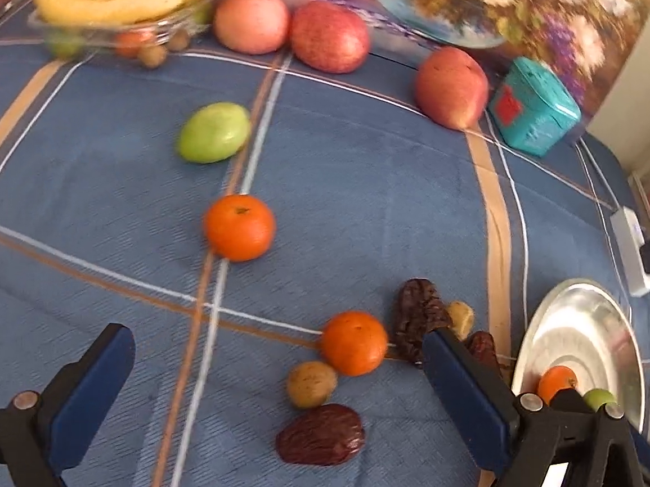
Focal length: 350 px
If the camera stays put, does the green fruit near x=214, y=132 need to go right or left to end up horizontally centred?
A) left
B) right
B
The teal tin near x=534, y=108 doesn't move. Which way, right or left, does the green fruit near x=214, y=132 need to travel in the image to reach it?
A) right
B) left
A
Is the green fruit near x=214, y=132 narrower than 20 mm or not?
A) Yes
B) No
B
